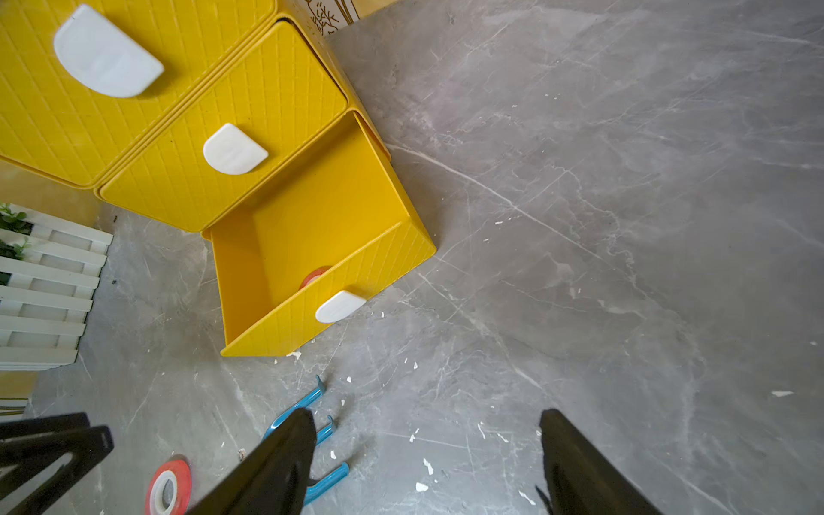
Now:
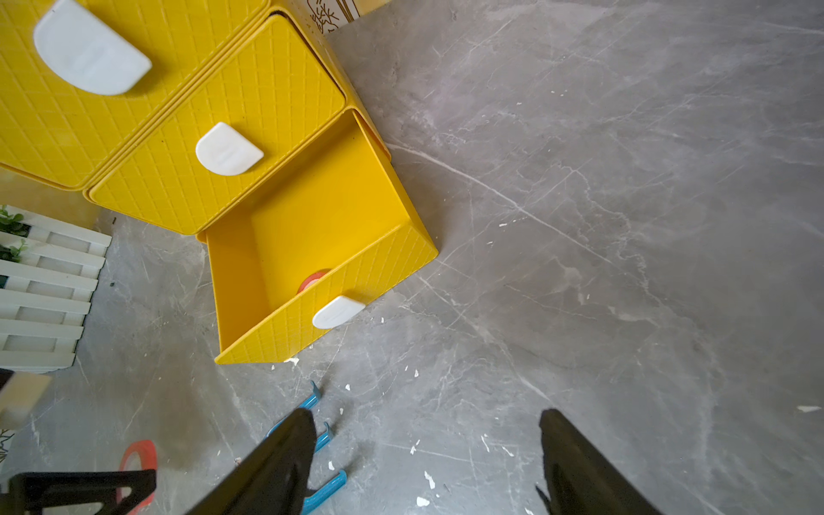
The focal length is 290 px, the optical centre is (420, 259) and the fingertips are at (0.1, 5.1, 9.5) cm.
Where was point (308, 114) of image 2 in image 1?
[311, 116]
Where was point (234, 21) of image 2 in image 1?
[242, 27]
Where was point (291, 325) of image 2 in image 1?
[294, 319]
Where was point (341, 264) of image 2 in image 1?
[343, 260]
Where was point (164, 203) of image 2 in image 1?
[171, 201]
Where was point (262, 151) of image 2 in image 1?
[267, 151]
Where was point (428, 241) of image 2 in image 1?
[426, 238]
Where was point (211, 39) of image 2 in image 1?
[220, 44]
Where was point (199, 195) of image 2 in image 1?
[205, 193]
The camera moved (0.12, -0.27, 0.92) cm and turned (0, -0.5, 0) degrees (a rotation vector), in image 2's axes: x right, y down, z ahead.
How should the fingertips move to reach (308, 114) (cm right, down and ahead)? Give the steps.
In image 1: (311, 116)
Lens distortion: small
Without the rotation = (311, 116) rotated by (0, 0.5, 0) degrees = (314, 116)
Parallax in x = 314 - 308 = 6 px, too small to triangulate
Depth ≈ 22.9 cm
Right of the camera ≈ -8.9 cm
Down from the camera ≈ -10.7 cm
From the fingertips = (right, down, depth) - fingertips = (-8.9, -10.7, 22.9) - (0.1, 5.1, 9.5) = (-9.0, -15.8, 13.4) cm
If I closed now, would that point be between the fingertips? no
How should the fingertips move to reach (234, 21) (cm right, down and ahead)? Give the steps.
In image 1: (242, 27)
Lens distortion: small
Without the rotation = (242, 27) rotated by (0, 0.5, 0) degrees = (245, 28)
Parallax in x = 245 - 234 = 11 px
Pixels from centre = 245 - 420 = -175 px
Depth = (focal length * move right - pixels from centre * move ahead) / parallax = (290 * 0.12 - (-175) * 0.92) / 11 = (34.8 - (-161)) / 11 = 195.8 / 11 = 17.8 cm
Right of the camera ≈ -11.5 cm
Down from the camera ≈ -13.7 cm
From the fingertips = (right, down, depth) - fingertips = (-11.5, -13.7, 17.8) - (0.1, 5.1, 9.5) = (-11.6, -18.8, 8.3) cm
If I closed now, would that point be between the fingertips? no
